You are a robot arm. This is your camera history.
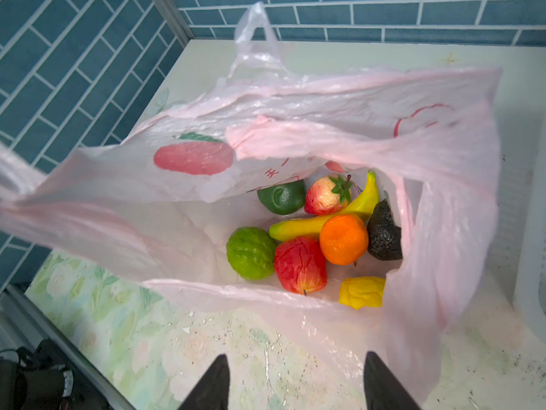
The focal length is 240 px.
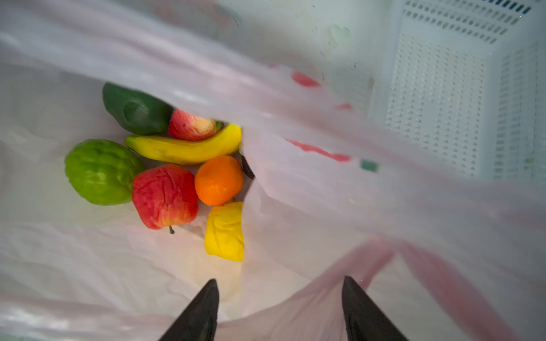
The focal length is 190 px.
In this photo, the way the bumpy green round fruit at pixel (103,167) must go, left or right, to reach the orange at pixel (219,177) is right.
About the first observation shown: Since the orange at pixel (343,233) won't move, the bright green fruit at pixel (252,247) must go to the right in the image to meet it.
